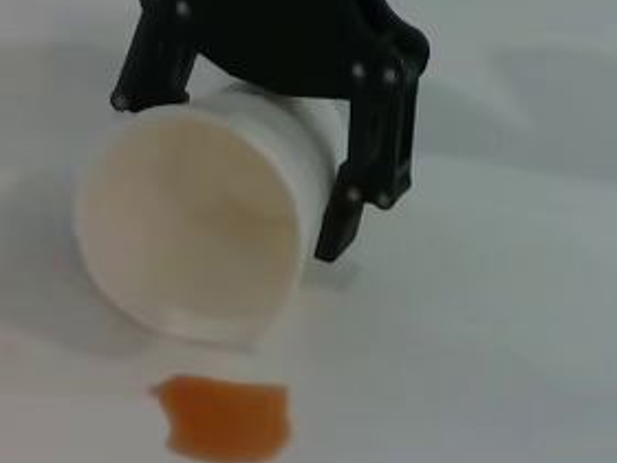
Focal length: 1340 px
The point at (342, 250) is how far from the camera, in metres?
0.441 meters
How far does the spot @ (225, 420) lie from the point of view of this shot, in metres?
0.378 meters
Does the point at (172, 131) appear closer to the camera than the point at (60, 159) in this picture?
yes
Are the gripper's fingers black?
Yes, they're black.
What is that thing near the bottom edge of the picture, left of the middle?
It is a small, flat-looking orange piece with uneven edges, though I can't tell exactly what it is.
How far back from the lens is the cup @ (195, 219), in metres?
0.400 meters
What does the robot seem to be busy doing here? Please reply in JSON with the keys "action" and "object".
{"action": "gripping or handling", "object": "white cup"}
